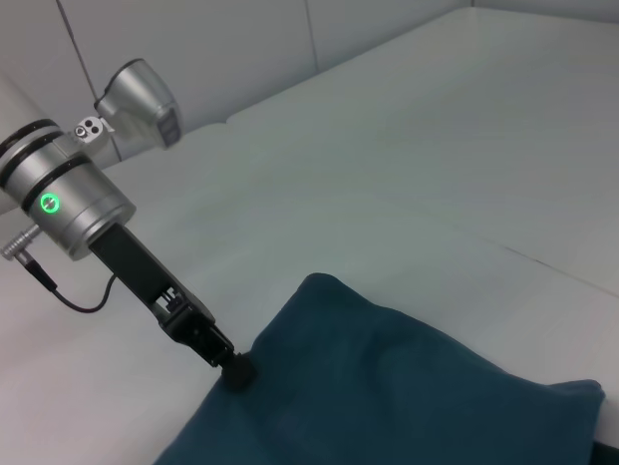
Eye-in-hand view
Is the spot at pixel x=434, y=82 more in the foreground than the spot at pixel x=409, y=428?
Answer:
no
camera to the spot at pixel x=566, y=28 distance pls
Round it.
Answer:
Roughly 39 inches from the viewpoint.
hey which is further back, the spot at pixel x=336, y=397 or the spot at pixel x=379, y=12
Answer:
My answer is the spot at pixel x=379, y=12.
